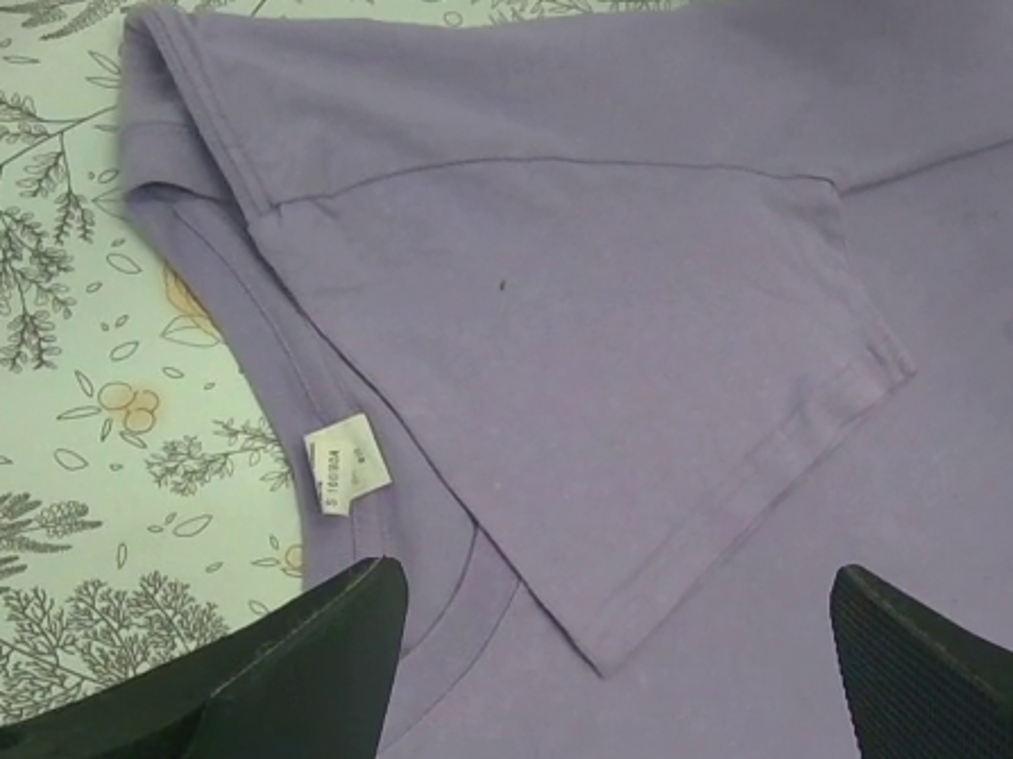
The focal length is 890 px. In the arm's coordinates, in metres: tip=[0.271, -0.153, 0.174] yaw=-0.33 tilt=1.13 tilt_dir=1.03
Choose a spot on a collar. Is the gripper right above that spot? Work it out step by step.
Collar: at (438, 628)
Going straight down, the gripper lands at: (418, 614)
Offset right in the image ≈ 0.007 m
Offset up in the image ≈ -0.004 m
Image right, in the arm's axes = (cos(yaw), sin(yaw)) = (cos(-0.33), sin(-0.33)) = (0.946, -0.324)
Image up, in the arm's axes = (-sin(yaw), cos(yaw)) = (0.324, 0.946)
Move = offset right × image right + offset up × image up = 0.007 × (0.946, -0.324) + (-0.004) × (0.324, 0.946) = (0.005, -0.006) m
Target = tip + move = (0.271, -0.153) + (0.005, -0.006) = (0.276, -0.159) m
Length of the move = √(0.005² + (-0.006)²) = 0.008 m
Lined up (within 0.02 m)? 0.008 < 0.02, so yes
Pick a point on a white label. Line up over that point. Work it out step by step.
White label: at (345, 463)
Going straight down, the gripper lands at: (418, 614)
Offset right in the image ≈ -0.027 m
Offset up in the image ≈ 0.047 m
Image right, in the arm's axes = (cos(yaw), sin(yaw)) = (cos(-0.33), sin(-0.33)) = (0.946, -0.324)
Image up, in the arm's axes = (-sin(yaw), cos(yaw)) = (0.324, 0.946)
Move = offset right × image right + offset up × image up = -0.027 × (0.946, -0.324) + 0.047 × (0.324, 0.946) = (-0.010, 0.053) m
Target = tip + move = (0.271, -0.153) + (-0.010, 0.053) = (0.261, -0.100) m
Length of the move = √((-0.010)² + 0.053²) = 0.054 m
Already lined up (within 0.02 m)? 0.054 ≥ 0.02, so no
